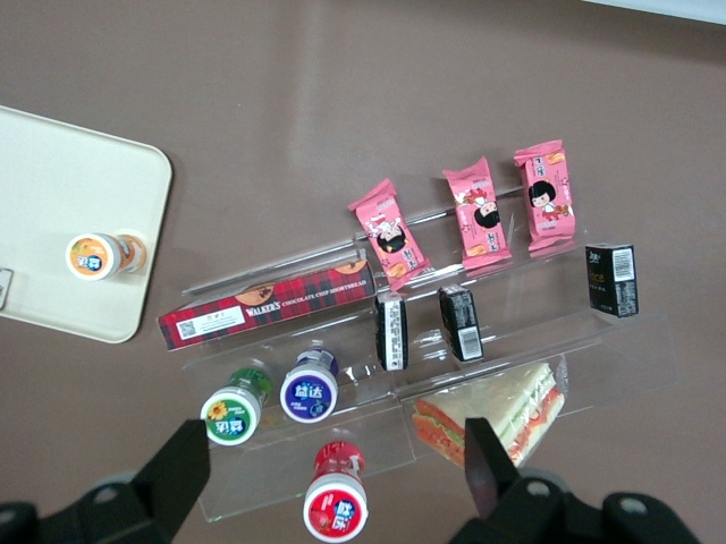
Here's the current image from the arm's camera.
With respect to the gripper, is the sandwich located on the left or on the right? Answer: Right.
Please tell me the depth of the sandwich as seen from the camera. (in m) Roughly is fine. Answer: 0.39 meters.
